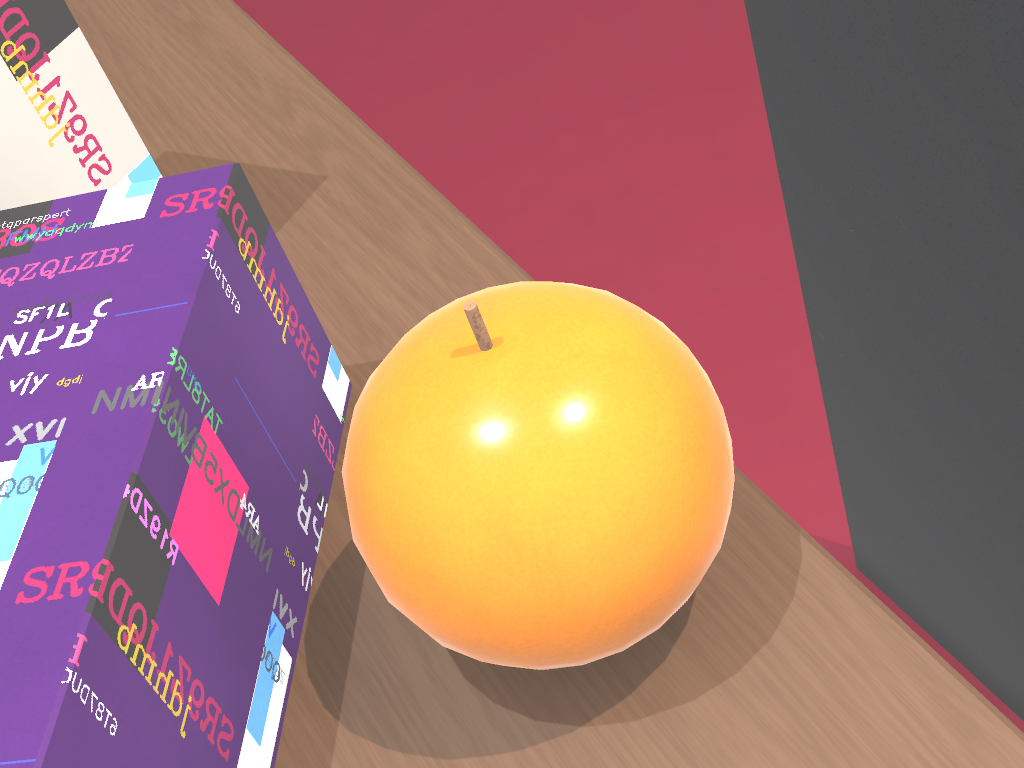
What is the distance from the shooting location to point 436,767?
29.2 centimetres

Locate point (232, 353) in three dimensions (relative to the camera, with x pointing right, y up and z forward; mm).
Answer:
(-59, 6, 313)

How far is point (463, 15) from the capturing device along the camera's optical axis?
78.28 inches

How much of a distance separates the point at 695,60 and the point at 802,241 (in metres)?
0.873

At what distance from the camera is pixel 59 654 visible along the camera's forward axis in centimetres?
23.9

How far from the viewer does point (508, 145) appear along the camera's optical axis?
1741mm

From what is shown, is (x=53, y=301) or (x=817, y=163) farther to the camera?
(x=817, y=163)

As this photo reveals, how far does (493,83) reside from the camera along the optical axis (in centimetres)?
184.6

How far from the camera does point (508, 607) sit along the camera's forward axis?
0.261 metres

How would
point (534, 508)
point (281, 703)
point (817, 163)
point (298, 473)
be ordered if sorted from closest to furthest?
point (534, 508)
point (281, 703)
point (298, 473)
point (817, 163)

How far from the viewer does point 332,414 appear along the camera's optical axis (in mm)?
363

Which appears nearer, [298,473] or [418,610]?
[418,610]

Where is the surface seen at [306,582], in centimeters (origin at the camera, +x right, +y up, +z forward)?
(-4.6, -4.5, 33.2)

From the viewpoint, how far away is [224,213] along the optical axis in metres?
0.319

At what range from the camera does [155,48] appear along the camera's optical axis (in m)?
0.548

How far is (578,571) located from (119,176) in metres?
0.208

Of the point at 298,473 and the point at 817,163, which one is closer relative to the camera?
the point at 298,473

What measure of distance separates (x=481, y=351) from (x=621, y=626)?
0.184ft

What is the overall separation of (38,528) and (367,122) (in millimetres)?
1646

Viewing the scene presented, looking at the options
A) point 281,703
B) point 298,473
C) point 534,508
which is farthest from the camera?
point 298,473

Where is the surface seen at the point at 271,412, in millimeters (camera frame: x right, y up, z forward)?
(-54, -6, 328)

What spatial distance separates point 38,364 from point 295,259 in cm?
13.8

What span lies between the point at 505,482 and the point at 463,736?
68mm
